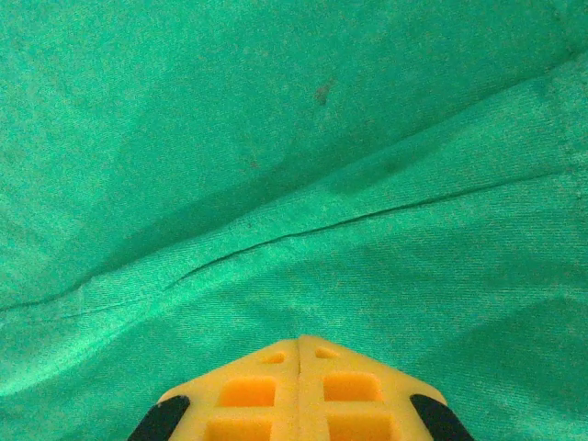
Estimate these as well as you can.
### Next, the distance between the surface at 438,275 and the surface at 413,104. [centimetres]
roughly 5.0 centimetres

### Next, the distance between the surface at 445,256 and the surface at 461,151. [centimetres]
roughly 3.0 centimetres

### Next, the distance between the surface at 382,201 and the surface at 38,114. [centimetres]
roughly 16.2 centimetres

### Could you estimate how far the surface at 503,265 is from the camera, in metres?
roughly 0.098 metres

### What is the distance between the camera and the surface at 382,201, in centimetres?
roughly 10.7 centimetres

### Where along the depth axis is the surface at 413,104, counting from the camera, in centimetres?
roughly 10.2 centimetres

